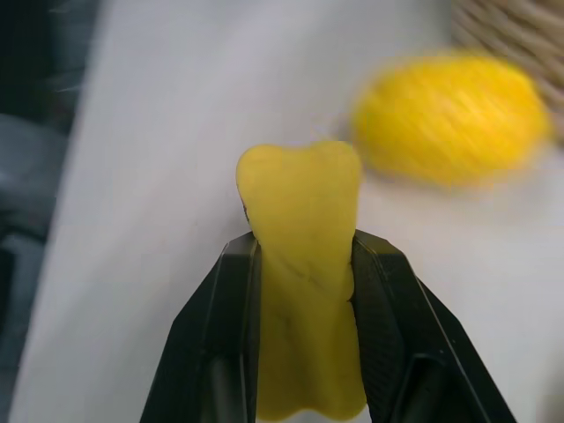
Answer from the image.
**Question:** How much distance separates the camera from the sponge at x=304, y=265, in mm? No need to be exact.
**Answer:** 83 millimetres.

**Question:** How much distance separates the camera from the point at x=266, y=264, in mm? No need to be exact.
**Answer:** 83 millimetres.

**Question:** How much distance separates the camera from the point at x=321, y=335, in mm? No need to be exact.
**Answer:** 79 millimetres.

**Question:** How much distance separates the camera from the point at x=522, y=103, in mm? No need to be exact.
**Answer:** 126 millimetres.

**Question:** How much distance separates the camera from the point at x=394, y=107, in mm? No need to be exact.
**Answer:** 131 millimetres.

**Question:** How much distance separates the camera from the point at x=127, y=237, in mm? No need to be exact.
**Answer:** 170 millimetres.

